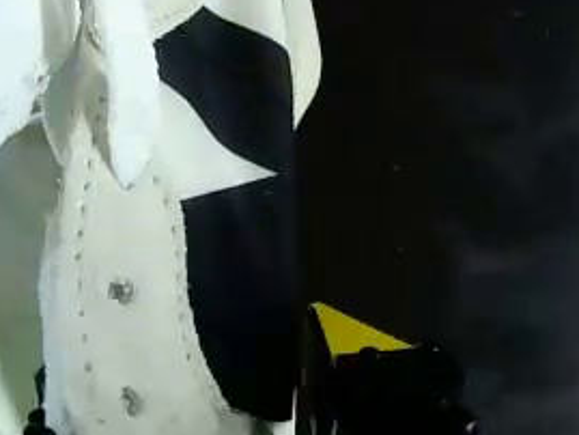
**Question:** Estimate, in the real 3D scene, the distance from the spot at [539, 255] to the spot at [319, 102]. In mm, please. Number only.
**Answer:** 116

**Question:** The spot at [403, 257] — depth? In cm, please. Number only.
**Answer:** 16.9

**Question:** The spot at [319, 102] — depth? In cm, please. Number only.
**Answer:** 15.3

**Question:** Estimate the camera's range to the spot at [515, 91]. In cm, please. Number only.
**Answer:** 15.8

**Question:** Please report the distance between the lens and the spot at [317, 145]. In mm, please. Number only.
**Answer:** 157

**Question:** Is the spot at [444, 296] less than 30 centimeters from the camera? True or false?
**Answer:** True

